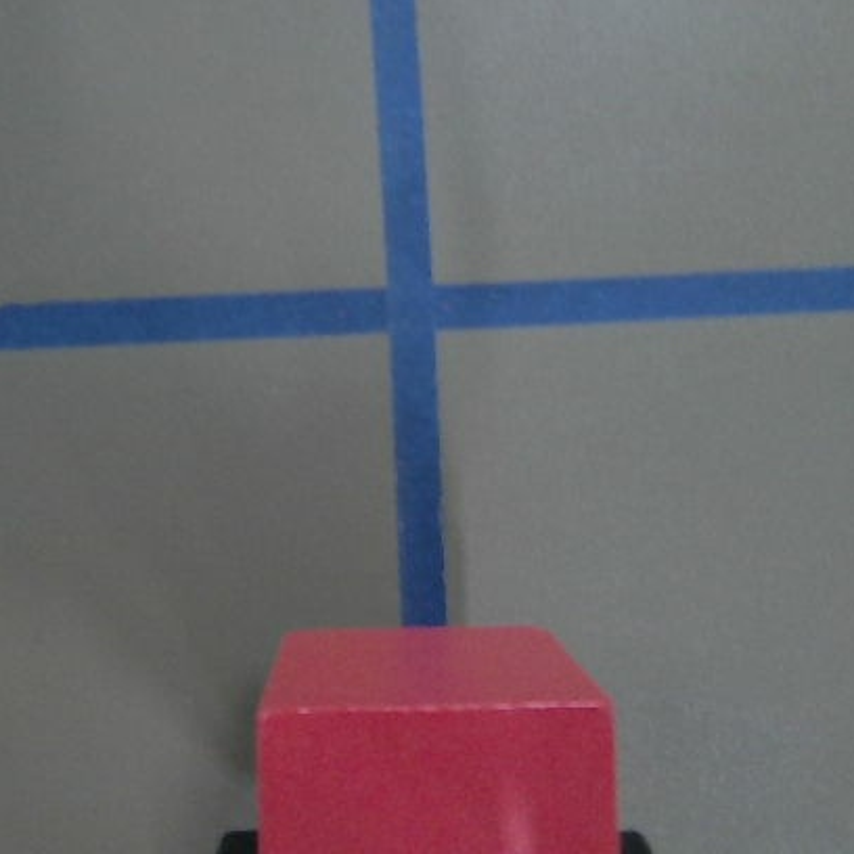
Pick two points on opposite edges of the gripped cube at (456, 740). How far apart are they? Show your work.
Actual size ≈ 5.0 cm
Opposite edges: (258, 740), (612, 740)
Size in pixels = 612 - 258 = 354 px
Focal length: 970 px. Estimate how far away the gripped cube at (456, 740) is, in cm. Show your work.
Depth = focal length * actual size / size in pixels = 970 * 5.0 / 354 = 13.7 cm
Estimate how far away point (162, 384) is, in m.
0.209
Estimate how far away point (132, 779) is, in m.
0.208
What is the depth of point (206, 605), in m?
0.209
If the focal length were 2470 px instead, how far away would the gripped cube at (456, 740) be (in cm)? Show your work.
Depth = focal length * actual size / size in pixels = 2470 * 5.0 / 354 = 34.9 cm
